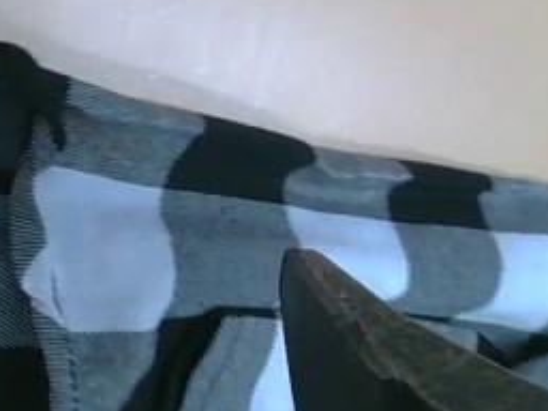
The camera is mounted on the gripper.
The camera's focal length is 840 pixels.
(1) Which one's nearer, pixel (347, 362) or pixel (148, 234)?
Solution: pixel (347, 362)
(2) From the viewpoint of this shot, is pixel (206, 165) under 40 centimetres away? Write 1 for yes and 0 for no.
Solution: 1
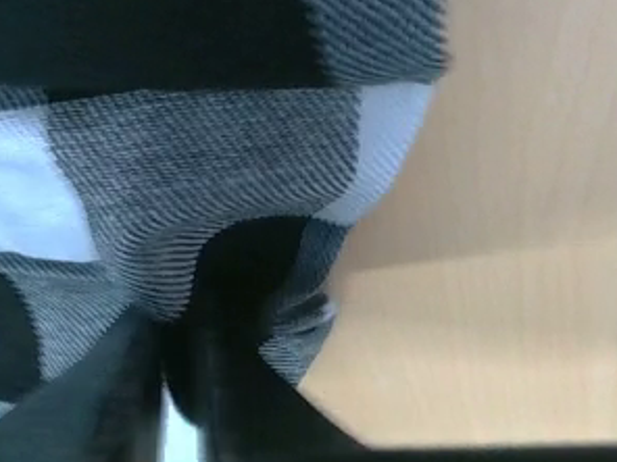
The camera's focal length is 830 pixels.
(3) Which one's nearer, pixel (522, 3) or pixel (530, 298)?
Solution: pixel (522, 3)
(4) From the viewpoint of this shot, is pixel (307, 127) under 30 centimetres away? Write 1 for yes and 0 for no.
Solution: 1
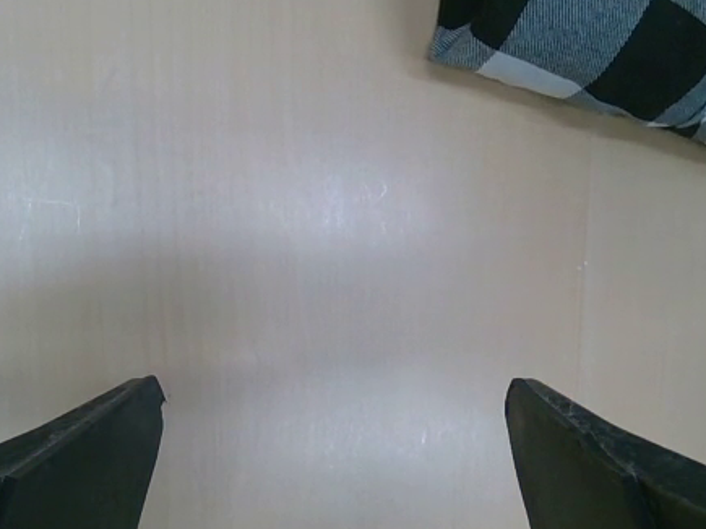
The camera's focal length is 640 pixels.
(5) Which one's nearer, pixel (533, 151) or pixel (114, 150)?
Solution: pixel (114, 150)
(6) From the viewpoint of this shot, is pixel (638, 17) under 40 centimetres away? Write 1 for yes and 0 for no.
Solution: 1
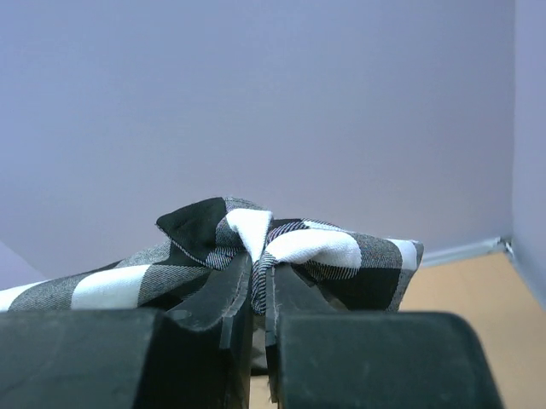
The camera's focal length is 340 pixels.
(7) From the viewpoint of this shot, is pixel (210, 129) under 100 centimetres away? Write 1 for yes and 0 for no.
Solution: 1
